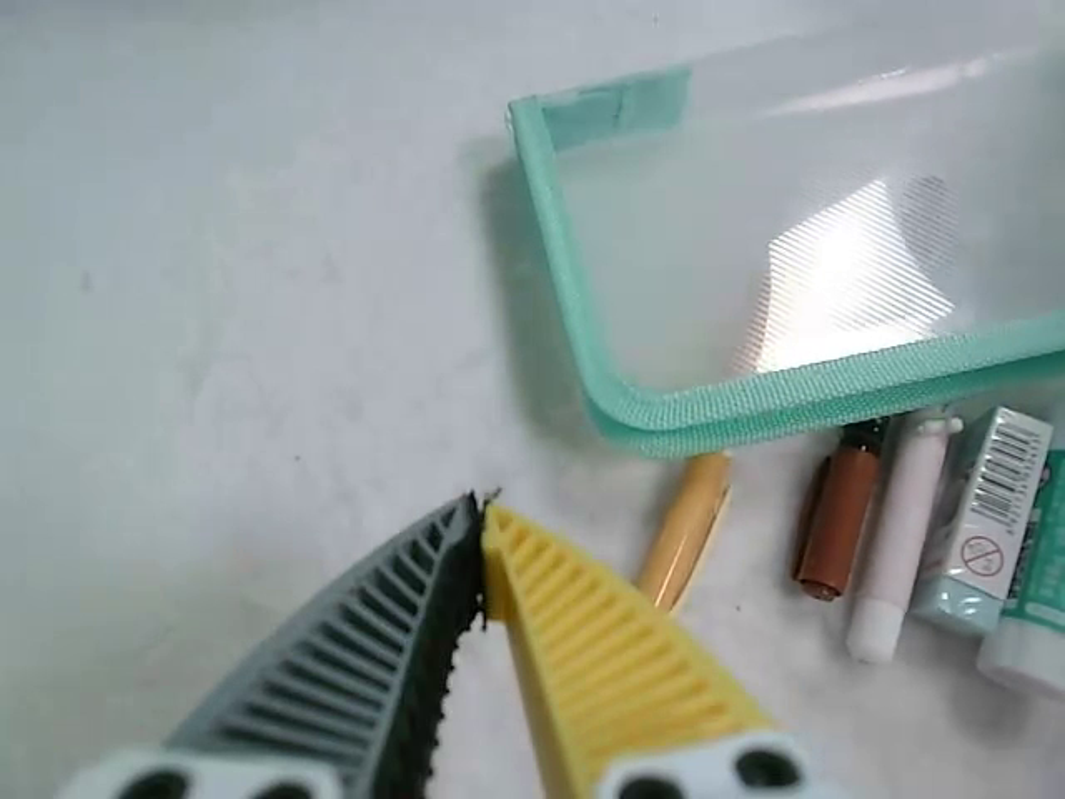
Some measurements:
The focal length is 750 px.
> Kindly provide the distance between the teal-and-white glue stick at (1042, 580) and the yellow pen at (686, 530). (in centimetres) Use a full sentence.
A string stretched from the teal-and-white glue stick at (1042, 580) to the yellow pen at (686, 530) would measure 8.6cm.
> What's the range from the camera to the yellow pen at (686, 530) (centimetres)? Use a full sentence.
Along the camera's viewing axis, the yellow pen at (686, 530) is 20.6cm out.
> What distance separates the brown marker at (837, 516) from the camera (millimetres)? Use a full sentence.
In camera coordinates, the brown marker at (837, 516) has a depth of 201mm.
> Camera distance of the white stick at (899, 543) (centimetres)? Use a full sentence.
The z-distance from the camera to the white stick at (899, 543) is 19.8cm.
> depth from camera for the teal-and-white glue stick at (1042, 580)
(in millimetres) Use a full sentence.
Looking through the camera, the teal-and-white glue stick at (1042, 580) is about 183mm away.
